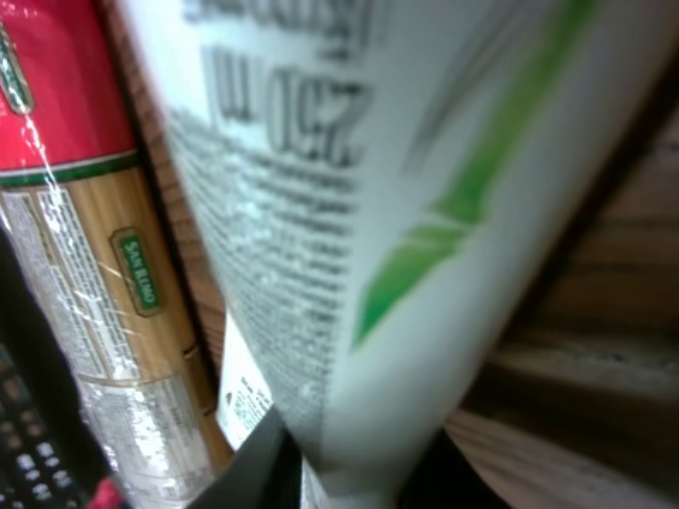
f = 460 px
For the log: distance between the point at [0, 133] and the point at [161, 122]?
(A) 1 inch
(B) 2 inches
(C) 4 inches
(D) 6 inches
(B) 2 inches

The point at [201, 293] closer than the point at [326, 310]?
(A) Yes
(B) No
(B) No

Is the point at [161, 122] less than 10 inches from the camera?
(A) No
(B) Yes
(B) Yes

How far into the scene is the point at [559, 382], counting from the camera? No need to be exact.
3 inches

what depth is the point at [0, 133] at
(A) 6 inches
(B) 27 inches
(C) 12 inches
(A) 6 inches

